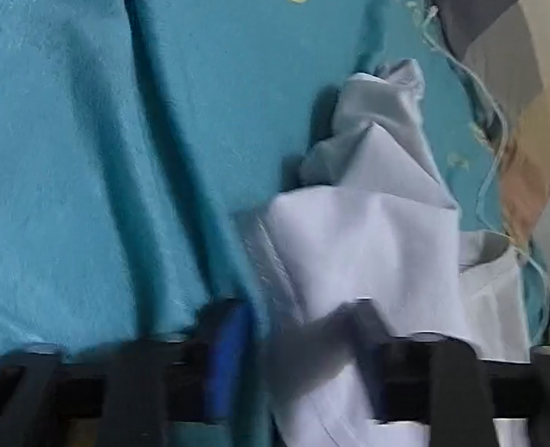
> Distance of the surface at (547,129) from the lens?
Estimated at 93.6 cm.
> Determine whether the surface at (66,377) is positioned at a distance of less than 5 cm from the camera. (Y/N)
N
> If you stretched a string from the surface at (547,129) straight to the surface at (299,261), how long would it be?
I'd say 91.5 cm.
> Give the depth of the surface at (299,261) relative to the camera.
Approximately 17.2 cm.
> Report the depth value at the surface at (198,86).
I'd say 21.8 cm.
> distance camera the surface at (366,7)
Roughly 45.6 cm.
